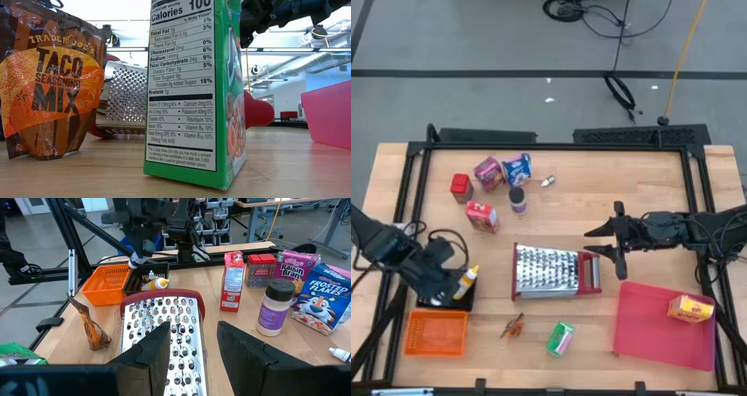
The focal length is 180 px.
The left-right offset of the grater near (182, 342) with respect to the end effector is 2 millimetres left.
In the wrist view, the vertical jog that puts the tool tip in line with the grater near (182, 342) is 90 millimetres down.
